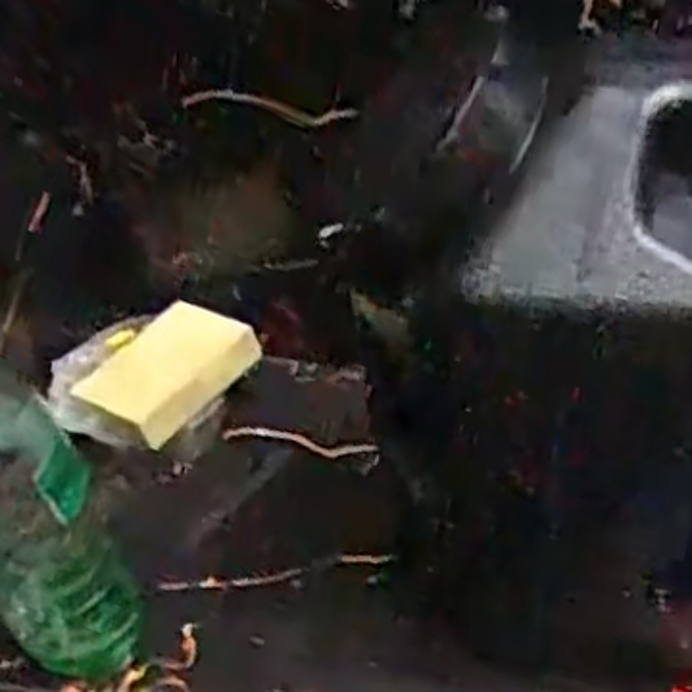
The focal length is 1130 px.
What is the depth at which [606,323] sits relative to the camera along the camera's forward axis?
1.435ft

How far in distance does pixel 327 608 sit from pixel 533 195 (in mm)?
340

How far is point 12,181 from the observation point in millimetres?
768

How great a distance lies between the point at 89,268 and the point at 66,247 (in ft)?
0.07

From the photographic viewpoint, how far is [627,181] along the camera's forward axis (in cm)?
42.3

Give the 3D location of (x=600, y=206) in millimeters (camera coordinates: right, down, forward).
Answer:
(94, -51, 421)

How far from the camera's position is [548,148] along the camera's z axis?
0.43 meters

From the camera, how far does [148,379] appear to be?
77.4cm

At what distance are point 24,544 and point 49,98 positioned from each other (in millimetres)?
262

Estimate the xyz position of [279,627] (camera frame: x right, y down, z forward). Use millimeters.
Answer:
(-40, 170, 676)

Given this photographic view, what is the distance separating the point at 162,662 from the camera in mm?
668

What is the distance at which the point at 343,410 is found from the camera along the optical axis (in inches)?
30.83

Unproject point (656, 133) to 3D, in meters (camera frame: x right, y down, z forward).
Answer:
(0.115, -0.077, 0.421)

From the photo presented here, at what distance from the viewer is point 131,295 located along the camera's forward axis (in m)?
0.81

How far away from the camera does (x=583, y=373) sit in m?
0.47
